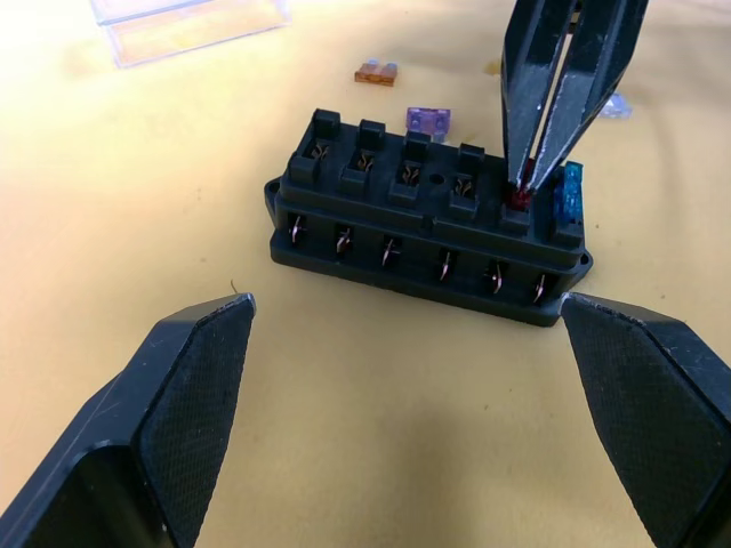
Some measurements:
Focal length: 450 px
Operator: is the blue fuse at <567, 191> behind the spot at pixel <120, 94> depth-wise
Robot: No.
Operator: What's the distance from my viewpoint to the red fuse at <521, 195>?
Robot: 12.8cm.
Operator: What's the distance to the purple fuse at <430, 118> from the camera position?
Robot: I'd say 19.2cm.
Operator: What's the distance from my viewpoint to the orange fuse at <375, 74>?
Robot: Its depth is about 21.0cm.
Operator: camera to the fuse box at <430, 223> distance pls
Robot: 13.4cm.
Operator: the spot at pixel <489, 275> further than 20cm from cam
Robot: No.
